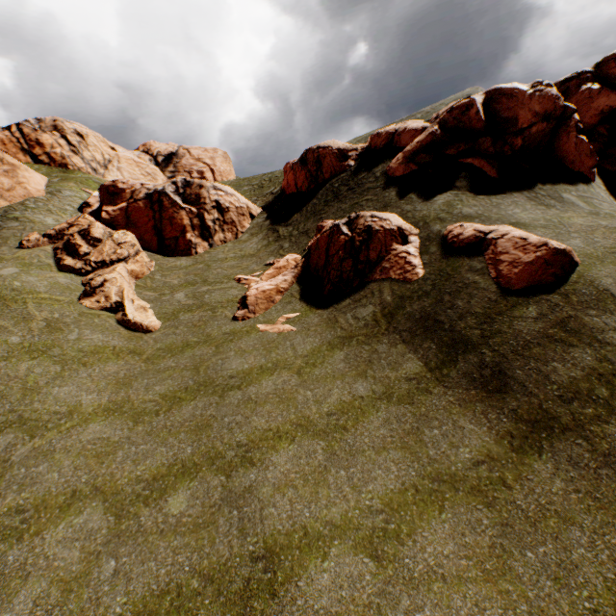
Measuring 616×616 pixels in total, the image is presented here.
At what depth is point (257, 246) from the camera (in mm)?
23359

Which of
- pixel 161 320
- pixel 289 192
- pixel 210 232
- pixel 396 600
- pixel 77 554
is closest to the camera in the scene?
pixel 396 600

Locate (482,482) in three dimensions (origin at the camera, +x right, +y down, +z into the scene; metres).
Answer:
(4.42, 4.42, 7.80)

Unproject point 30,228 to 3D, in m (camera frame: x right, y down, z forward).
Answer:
(-18.43, -5.27, 20.44)

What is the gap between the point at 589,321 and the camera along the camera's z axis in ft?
31.8

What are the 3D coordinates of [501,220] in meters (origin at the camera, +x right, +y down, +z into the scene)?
(9.10, -4.09, 14.45)

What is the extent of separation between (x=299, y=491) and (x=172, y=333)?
10152 millimetres

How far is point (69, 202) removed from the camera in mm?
27406

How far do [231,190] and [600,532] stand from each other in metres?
29.1

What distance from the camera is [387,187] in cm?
1973

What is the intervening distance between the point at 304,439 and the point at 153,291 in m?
14.0

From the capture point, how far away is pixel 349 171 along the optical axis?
80.0 feet

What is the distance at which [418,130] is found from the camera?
2117cm

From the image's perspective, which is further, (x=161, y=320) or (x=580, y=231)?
(x=161, y=320)

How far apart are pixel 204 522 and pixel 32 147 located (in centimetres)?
5345

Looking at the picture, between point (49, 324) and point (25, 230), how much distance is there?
425 inches

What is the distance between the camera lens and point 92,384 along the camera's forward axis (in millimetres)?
12133

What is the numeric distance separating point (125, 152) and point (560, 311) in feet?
200

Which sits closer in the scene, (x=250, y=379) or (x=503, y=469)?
(x=503, y=469)

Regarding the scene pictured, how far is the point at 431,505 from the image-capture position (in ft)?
25.0

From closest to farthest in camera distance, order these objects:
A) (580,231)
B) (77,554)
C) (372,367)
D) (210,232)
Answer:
(77,554)
(372,367)
(580,231)
(210,232)

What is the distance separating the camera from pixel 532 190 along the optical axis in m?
16.2

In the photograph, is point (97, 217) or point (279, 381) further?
point (97, 217)
